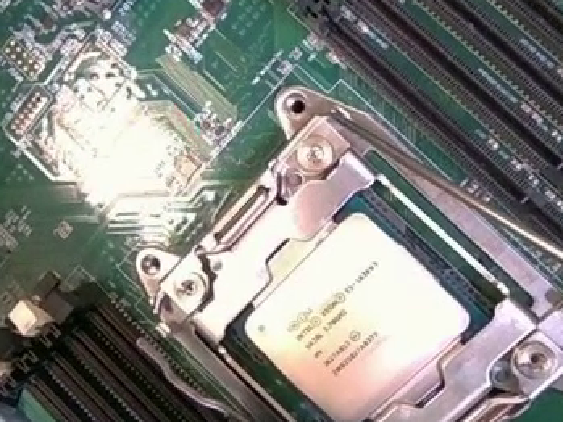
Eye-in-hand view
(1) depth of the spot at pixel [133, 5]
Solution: 6.5 inches.
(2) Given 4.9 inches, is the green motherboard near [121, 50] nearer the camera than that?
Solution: No.
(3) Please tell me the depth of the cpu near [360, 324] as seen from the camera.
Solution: 6.0 inches.
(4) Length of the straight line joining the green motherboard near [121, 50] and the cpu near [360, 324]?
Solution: 3.6 inches.
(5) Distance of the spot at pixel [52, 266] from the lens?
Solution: 6.8 inches.
